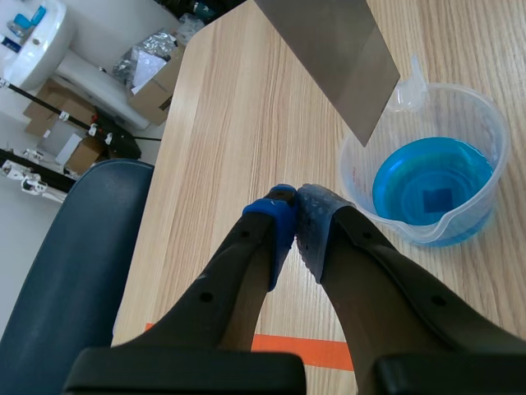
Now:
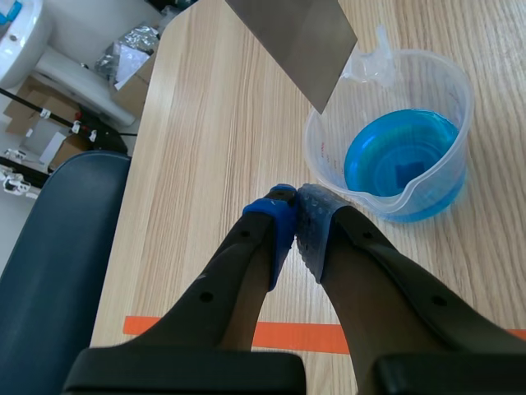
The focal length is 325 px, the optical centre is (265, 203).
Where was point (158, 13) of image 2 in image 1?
[176, 20]
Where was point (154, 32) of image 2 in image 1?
[172, 39]
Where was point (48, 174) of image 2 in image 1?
[64, 175]
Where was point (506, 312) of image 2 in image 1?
out of view
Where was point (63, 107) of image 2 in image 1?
[80, 109]
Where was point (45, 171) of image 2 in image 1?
[61, 172]
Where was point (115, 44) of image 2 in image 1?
[133, 50]
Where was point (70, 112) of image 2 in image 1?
[87, 114]
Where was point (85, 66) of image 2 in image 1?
[103, 70]
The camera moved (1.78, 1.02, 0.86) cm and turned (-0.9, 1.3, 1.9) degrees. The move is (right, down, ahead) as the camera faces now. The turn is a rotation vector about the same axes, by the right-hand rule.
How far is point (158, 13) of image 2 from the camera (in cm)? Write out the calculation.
Match in image 1: (176, 20)
Lens distortion: small
Without the rotation = (176, 20) rotated by (0.9, -1.3, -1.9) degrees = (161, 15)
Parallax in x = 161 - 158 = 3 px, too small to triangulate
Estimated depth ≈ 208.4 cm
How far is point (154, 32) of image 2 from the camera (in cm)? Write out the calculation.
Match in image 1: (172, 39)
Lens distortion: small
Without the rotation = (172, 39) rotated by (0.9, -1.3, -1.9) degrees = (158, 35)
Parallax in x = 158 - 154 = 4 px, too small to triangulate
Estimated depth ≈ 190.9 cm
